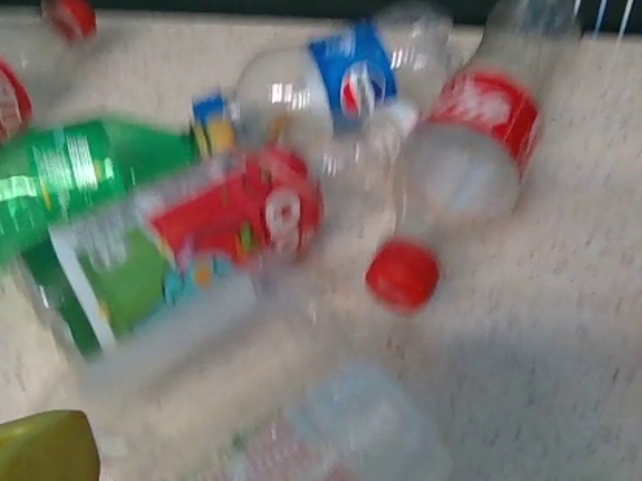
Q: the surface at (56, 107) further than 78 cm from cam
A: nope
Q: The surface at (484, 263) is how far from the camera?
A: about 29.8 cm
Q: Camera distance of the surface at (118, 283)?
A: about 23.7 cm
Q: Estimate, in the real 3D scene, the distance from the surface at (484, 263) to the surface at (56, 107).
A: about 30.2 cm
